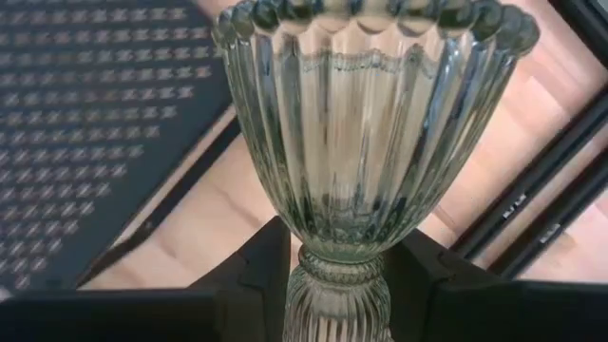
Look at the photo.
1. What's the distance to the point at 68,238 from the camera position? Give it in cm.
The camera is 19.6 cm from the point at 68,238.
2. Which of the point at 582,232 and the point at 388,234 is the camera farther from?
Farther: the point at 582,232
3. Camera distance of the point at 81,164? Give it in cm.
Depth: 19.1 cm.
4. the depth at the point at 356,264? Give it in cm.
It's 8.2 cm away.
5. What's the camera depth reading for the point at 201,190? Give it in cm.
About 33.2 cm from the camera.
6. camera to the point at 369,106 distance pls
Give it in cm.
The point at 369,106 sits about 6.1 cm away.
